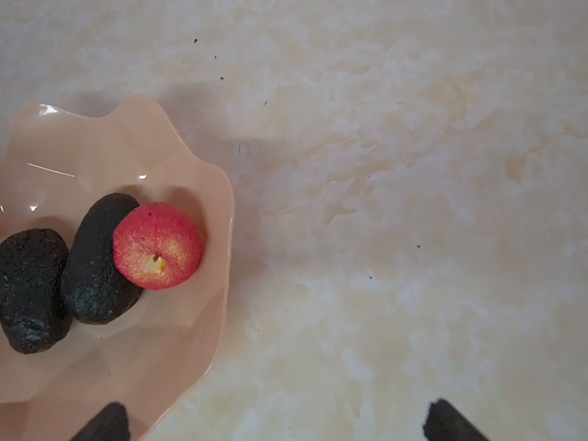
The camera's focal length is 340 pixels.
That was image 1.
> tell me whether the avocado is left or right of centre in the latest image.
left
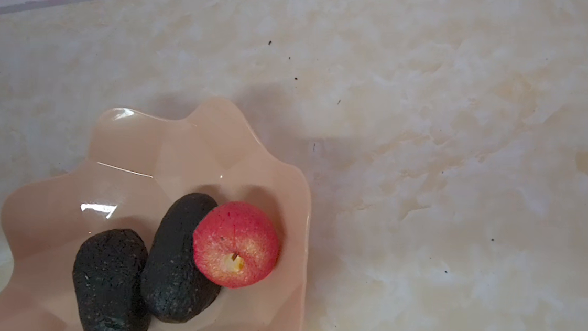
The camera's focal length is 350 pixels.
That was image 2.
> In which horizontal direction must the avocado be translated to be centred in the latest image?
right
